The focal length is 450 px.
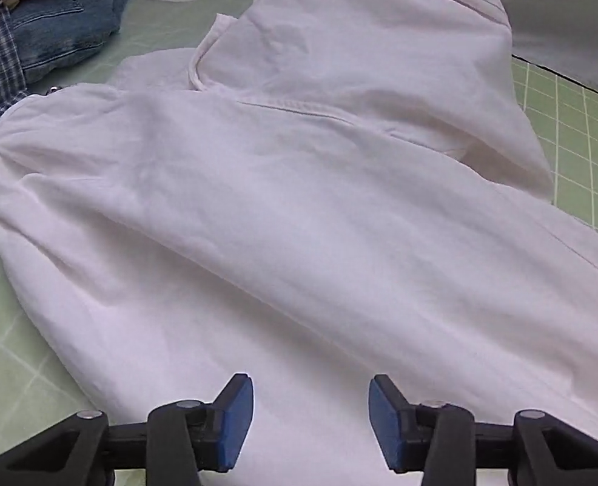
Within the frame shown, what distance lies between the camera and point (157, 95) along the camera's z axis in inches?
11.54

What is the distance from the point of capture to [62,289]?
9.15 inches

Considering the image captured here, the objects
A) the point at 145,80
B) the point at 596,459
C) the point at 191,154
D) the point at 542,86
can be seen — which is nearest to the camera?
the point at 596,459

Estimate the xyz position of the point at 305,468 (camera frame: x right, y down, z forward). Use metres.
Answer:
(0.003, 0.109, 0.200)

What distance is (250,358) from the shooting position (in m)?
0.22

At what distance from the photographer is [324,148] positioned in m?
0.28

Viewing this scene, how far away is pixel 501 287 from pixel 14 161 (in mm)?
326

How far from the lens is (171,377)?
0.21m

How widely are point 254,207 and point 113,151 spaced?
0.385 ft

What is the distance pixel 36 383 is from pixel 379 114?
0.27 meters

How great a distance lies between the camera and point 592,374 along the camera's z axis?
22.2cm

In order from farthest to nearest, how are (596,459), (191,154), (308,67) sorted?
(308,67) > (191,154) > (596,459)

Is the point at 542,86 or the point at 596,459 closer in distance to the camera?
the point at 596,459

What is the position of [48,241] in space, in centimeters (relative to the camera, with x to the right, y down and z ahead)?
(-15.4, -0.4, 24.9)

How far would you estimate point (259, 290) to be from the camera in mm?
220

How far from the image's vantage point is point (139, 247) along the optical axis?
0.25 meters

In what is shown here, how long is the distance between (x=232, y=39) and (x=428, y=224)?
20.3cm

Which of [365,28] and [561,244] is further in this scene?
[365,28]

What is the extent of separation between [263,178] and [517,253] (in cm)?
15.7

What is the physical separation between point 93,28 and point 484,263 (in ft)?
1.46

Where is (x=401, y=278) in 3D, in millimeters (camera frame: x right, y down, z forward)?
(55, 19, 240)

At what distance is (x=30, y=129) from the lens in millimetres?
285

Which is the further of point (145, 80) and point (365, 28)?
point (145, 80)
